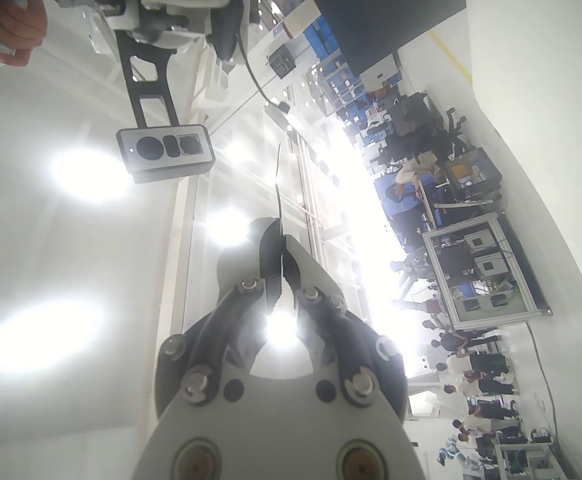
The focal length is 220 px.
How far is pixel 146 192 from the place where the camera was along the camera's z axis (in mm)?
4097

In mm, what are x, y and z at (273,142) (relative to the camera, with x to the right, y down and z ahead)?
(-304, -2976, 6657)

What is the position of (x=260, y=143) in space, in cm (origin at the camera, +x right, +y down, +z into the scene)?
(-66.6, -288.2, 650.5)

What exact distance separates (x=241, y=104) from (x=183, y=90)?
1535 millimetres

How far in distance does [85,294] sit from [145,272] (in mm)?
890

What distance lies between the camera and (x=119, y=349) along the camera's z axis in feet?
10.396

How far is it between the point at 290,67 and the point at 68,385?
7.424 meters

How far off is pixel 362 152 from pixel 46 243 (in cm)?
542.2

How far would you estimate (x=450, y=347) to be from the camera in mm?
3871

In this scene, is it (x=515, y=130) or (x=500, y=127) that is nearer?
(x=515, y=130)

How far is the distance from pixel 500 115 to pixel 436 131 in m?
3.455

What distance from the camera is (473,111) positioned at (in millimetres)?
2133

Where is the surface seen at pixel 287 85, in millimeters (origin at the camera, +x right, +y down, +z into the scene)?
(122, -4136, 5702)

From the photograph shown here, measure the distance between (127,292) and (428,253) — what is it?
14.796 feet

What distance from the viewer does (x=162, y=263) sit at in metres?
4.012

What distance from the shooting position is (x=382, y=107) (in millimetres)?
5095

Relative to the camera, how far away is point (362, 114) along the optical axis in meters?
5.476

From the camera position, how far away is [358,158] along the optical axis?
443.0 cm

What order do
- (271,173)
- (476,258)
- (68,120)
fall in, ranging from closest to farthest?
(476,258)
(68,120)
(271,173)

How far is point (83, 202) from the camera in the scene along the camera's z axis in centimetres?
328.3

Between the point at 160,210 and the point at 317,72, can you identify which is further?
the point at 317,72

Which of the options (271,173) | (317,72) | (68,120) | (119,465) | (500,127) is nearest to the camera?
(500,127)
